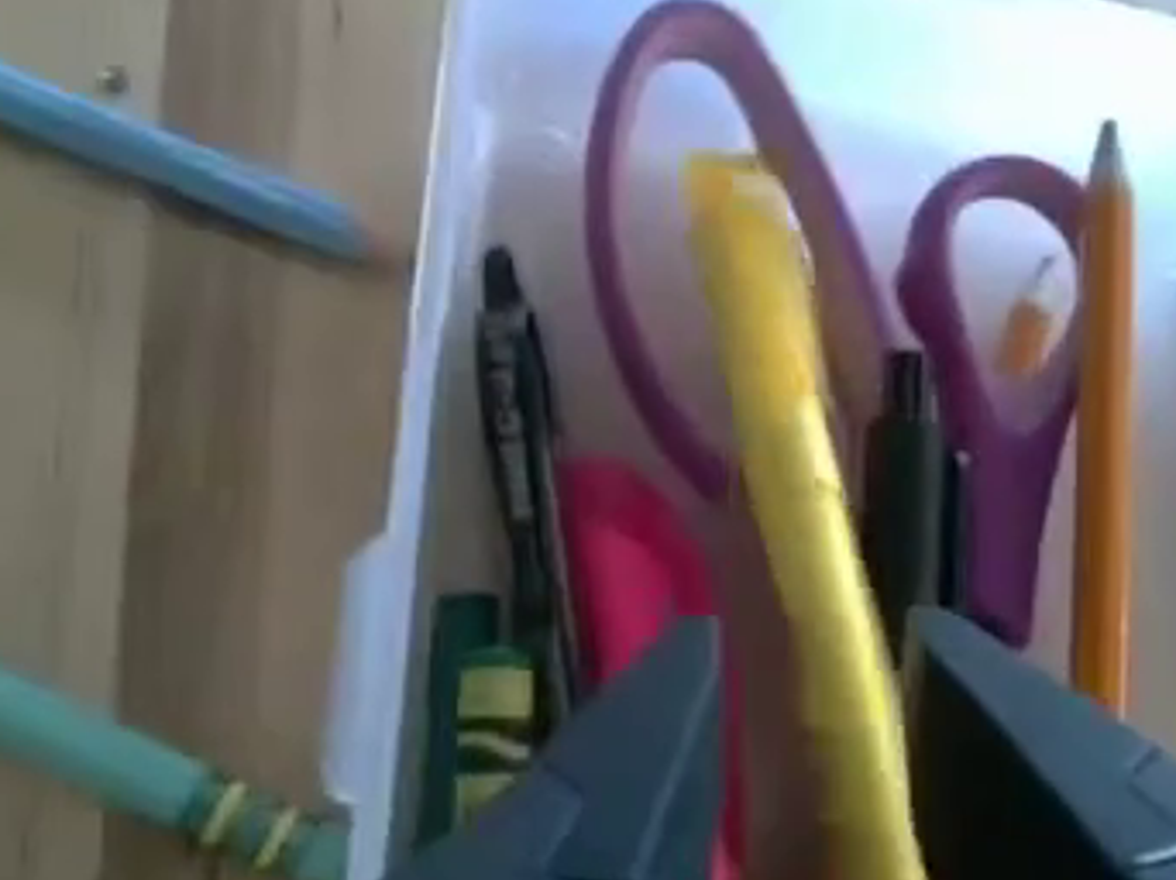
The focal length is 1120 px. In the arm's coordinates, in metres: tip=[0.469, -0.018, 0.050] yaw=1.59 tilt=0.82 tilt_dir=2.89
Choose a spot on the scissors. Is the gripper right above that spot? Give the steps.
Scissors: pixel (833, 214)
Spot straight below the gripper: (674, 744)
Offset right in the image ≈ 0.016 m
Offset up in the image ≈ 0.071 m
Image right, in the arm's axes = (cos(yaw), sin(yaw)) = (cos(1.59), sin(1.59)) = (-0.019, 1.000)
Image up, in the arm's axes = (-sin(yaw), cos(yaw)) = (-1.000, -0.019)
Move = offset right × image right + offset up × image up = 0.016 × (-0.019, 1.000) + 0.071 × (-1.000, -0.019) = (-0.071, 0.015) m
Target = tip + move = (0.469, -0.018) + (-0.071, 0.015) = (0.398, -0.003) m
Length of the move = √((-0.071)² + 0.015²) = 0.073 m
Lined up (within 0.02 m)? 0.073 ≥ 0.02, so no
